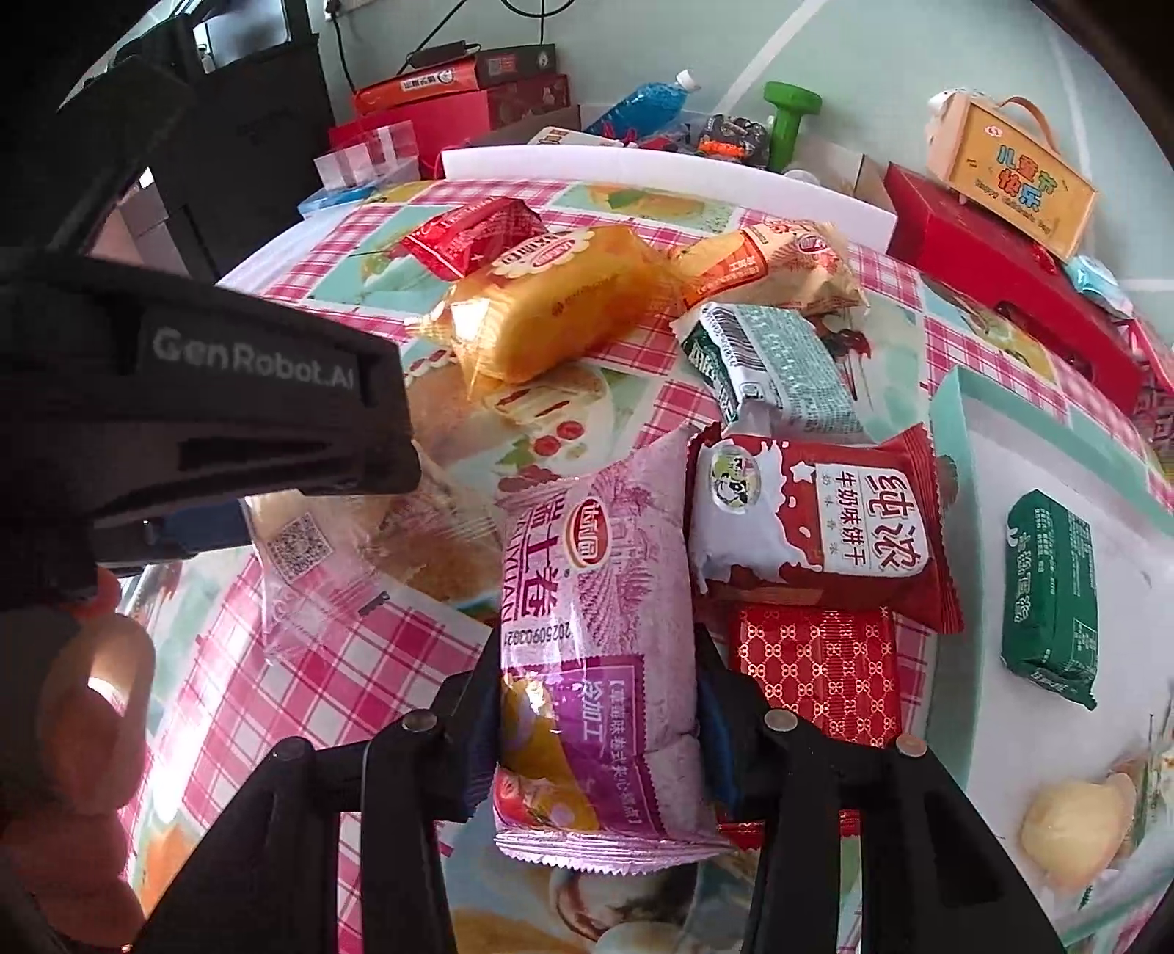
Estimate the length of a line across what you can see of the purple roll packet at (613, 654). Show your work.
Physical size ≈ 4.0 cm
Edges: (502, 665), (693, 647)
Size in the image = sqrt((693 - 502)^2 + (665 - 647)^2) = 192 px
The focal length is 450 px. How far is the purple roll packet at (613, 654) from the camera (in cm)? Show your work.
Distance = focal length * physical size / size in the image = 450 * 4.0 / 192 = 9.4 cm
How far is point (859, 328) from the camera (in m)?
0.20
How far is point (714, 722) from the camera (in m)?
0.08
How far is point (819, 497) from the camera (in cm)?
10.9
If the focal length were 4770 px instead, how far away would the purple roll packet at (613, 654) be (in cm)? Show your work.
Distance = focal length * physical size / size in the image = 4770 * 4.0 / 192 = 99.4 cm
